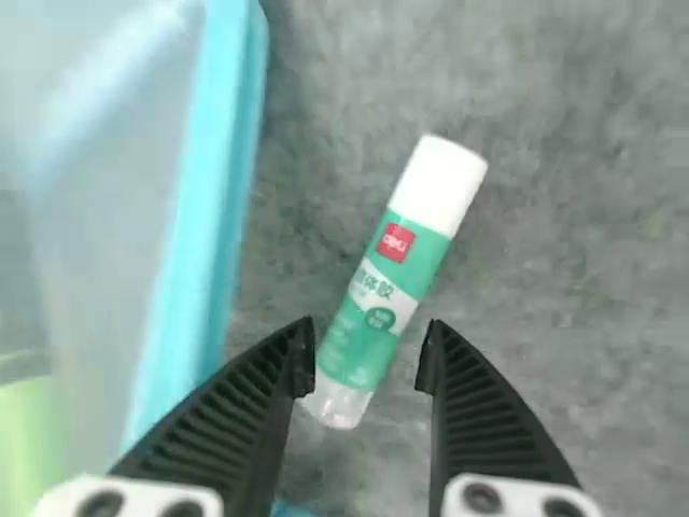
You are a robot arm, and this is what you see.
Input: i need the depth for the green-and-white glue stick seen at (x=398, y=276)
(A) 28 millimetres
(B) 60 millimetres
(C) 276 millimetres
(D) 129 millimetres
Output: D
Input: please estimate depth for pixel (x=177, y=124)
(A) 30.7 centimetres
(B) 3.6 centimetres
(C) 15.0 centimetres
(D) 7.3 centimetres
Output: C
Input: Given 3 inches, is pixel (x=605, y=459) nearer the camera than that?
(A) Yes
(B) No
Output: B
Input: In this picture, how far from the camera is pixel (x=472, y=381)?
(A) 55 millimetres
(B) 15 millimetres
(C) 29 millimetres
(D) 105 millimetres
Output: D
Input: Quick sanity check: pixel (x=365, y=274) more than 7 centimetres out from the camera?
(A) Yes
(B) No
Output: A
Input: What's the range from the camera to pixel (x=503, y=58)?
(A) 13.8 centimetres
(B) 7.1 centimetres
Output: A
